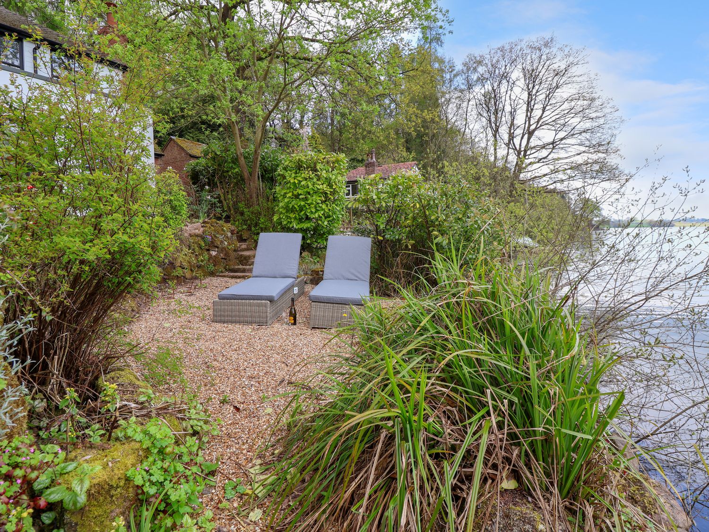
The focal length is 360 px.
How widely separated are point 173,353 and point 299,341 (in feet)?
4.25

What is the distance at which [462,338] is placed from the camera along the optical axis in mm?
1604

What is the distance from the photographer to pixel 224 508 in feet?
5.75

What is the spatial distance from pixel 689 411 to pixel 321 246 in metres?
6.39

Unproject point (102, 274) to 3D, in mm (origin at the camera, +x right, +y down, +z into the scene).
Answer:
(-1476, 53, 2113)

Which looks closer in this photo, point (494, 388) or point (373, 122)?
point (494, 388)

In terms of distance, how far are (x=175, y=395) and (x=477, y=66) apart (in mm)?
17728

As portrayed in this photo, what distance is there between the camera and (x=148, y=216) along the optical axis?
7.73ft

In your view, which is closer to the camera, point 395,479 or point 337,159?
point 395,479

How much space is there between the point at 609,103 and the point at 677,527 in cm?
1582

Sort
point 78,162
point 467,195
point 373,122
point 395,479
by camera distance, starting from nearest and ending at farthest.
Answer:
point 395,479 < point 78,162 < point 467,195 < point 373,122

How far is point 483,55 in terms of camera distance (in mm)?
15586

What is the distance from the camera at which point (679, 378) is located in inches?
164

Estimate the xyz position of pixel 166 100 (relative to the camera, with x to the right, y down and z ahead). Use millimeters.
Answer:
(-4769, -4211, 9148)

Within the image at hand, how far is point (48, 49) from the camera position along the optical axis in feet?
7.27

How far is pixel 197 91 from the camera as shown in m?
8.79

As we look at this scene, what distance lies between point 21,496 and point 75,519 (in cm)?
24

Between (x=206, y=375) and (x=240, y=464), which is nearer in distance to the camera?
(x=240, y=464)

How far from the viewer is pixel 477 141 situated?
625 inches

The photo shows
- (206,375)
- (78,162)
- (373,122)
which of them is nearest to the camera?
(78,162)

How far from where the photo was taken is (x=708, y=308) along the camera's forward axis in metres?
2.93

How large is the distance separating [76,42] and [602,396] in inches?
159

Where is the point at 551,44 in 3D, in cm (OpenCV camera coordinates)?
(760, -854, 1391)
